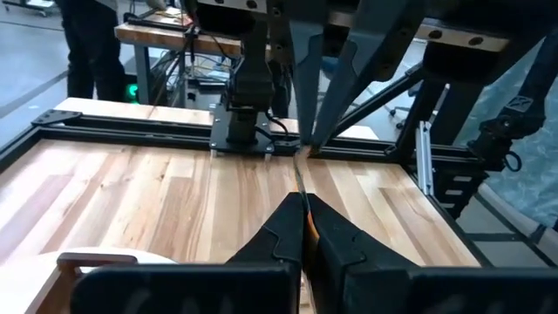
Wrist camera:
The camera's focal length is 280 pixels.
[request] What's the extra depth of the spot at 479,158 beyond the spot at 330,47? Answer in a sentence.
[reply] The spot at 479,158 is farther by 20.7 inches.
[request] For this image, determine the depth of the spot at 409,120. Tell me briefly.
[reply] Close to 23.5 inches.
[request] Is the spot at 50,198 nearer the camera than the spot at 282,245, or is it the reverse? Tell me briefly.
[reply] The spot at 282,245.
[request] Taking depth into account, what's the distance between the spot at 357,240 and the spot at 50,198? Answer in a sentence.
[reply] I'd say 19.0 inches.
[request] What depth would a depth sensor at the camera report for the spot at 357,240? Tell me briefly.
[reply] Looks like 2.7 inches.
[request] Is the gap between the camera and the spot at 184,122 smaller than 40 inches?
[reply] yes
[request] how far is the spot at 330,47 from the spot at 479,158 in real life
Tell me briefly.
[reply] About 27.5 inches, straight-line.
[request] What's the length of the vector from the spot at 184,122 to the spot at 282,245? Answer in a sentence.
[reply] It's about 24.2 inches.
